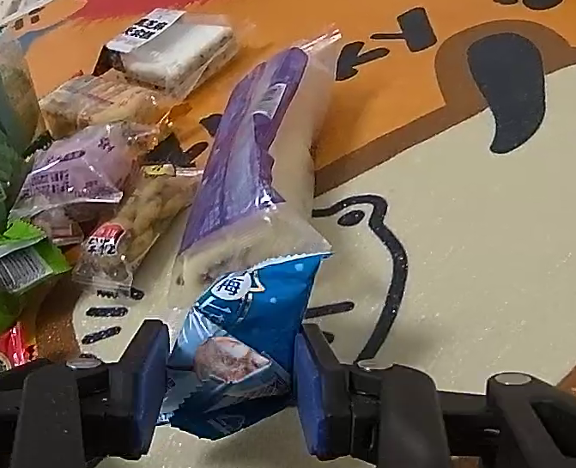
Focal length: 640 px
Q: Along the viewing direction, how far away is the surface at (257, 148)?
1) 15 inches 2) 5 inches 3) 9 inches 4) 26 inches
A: 3) 9 inches
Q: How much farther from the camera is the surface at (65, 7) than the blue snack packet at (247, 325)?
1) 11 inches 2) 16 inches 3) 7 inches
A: 2) 16 inches
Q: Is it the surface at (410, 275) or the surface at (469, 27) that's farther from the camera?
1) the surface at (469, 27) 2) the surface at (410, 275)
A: 1) the surface at (469, 27)
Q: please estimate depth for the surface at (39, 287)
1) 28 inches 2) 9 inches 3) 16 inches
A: 2) 9 inches
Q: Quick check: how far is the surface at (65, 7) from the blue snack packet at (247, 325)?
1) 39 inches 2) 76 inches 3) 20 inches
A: 3) 20 inches
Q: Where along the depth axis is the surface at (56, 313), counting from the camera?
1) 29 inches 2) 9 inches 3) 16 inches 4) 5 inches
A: 2) 9 inches
